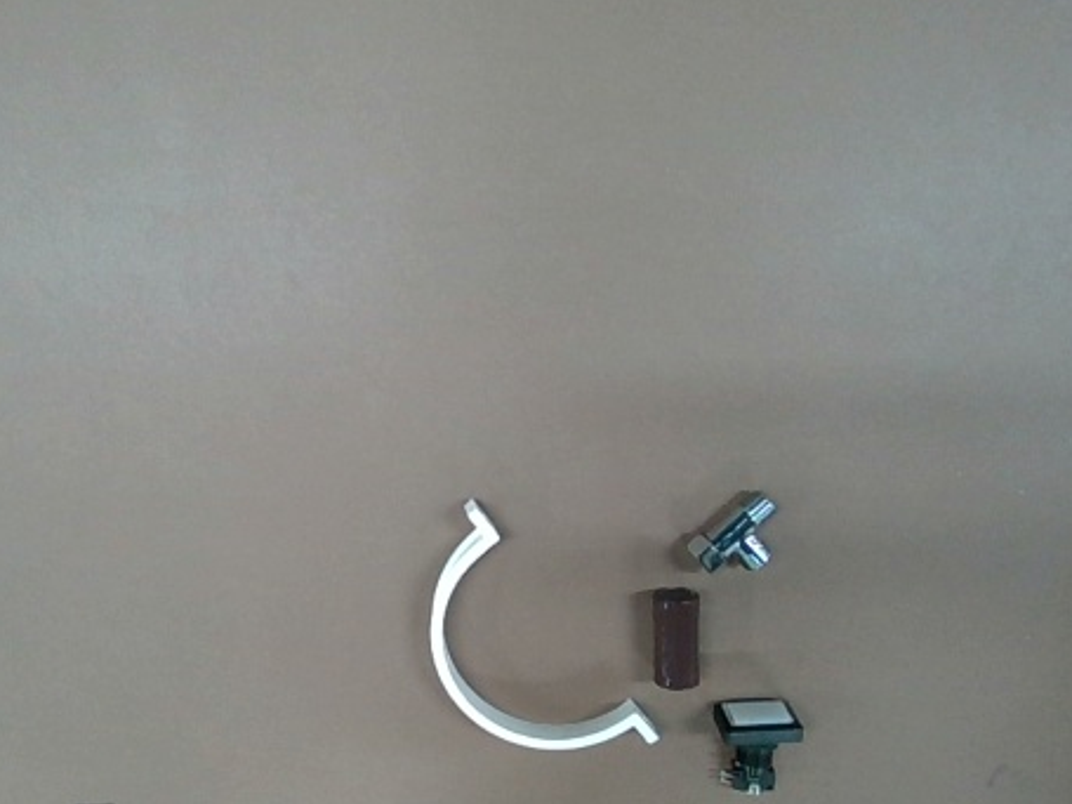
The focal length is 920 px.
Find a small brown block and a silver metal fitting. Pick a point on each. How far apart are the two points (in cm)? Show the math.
Small brown block: at (677, 607), depth ~ 58.6 cm
Silver metal fitting: at (729, 541), depth ~ 57.9 cm
Difference in the image plane ~ 5.3 cm
Depth difference = 58.6 - 57.9 = 0.7 cm
Distance = sqrt(difference in the image plane**2 + depth difference**2) = sqrt(5.3**2 + 0.7**2) = 5.3 cm
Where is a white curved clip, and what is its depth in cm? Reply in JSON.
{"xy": [545, 736], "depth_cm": 61.4}
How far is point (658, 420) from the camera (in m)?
0.58
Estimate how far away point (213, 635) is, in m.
0.62
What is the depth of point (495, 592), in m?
0.61
